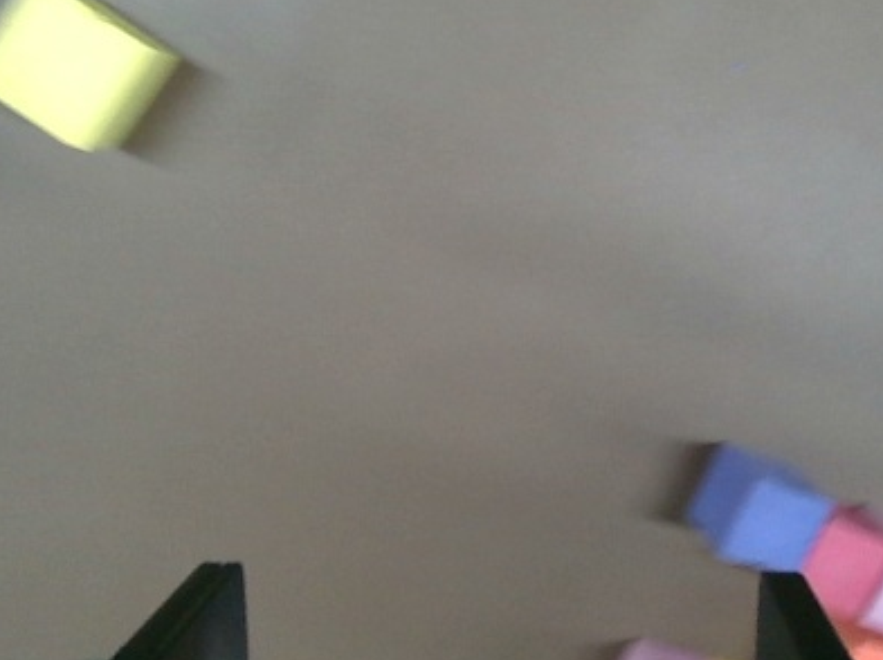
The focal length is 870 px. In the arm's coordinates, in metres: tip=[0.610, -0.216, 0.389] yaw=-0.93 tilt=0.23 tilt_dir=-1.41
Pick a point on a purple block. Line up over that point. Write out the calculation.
Purple block: pixel (762, 515)
Spot straight below the gripper: (413, 272)
Gap right in the picture: about 0.211 m
Gap up in the picture: about -0.162 m
Picture right, in the arm's axes = (cos(yaw), sin(yaw)) = (cos(-0.93), sin(-0.93)) = (0.598, -0.802)
Picture up, in the arm's axes = (-sin(yaw), cos(yaw)) = (0.802, 0.598)
Move = gap right * picture right + gap up * picture up = 0.211 * (0.598, -0.802) + (-0.162) * (0.802, 0.598) = (-0.004, -0.266) m
Target = tip + move = (0.610, -0.216) + (-0.004, -0.266) = (0.606, -0.482) m
Length of the move = sqrt((-0.004)^2 + (-0.266)^2) = 0.266 m
Lined up already (within 0.02 m)? 0.266 >= 0.02, so no
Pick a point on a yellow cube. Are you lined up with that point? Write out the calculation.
Yellow cube: pixel (68, 63)
Spot straight below the gripper: (413, 272)
Gap right in the picture: about -0.164 m
Gap up in the picture: about 0.125 m
Picture right, in the arm's axes = (cos(yaw), sin(yaw)) = (cos(-0.93), sin(-0.93)) = (0.598, -0.802)
Picture up, in the arm's axes = (-sin(yaw), cos(yaw)) = (0.802, 0.598)
Move = gap right * picture right + gap up * picture up = -0.164 * (0.598, -0.802) + 0.125 * (0.802, 0.598) = (0.002, 0.206) m
Target = tip + move = (0.610, -0.216) + (0.002, 0.206) = (0.612, -0.010) m
Length of the move = sqrt(0.002^2 + 0.206^2) = 0.206 m
Lined up (within 0.02 m)? 0.206 >= 0.02, so no
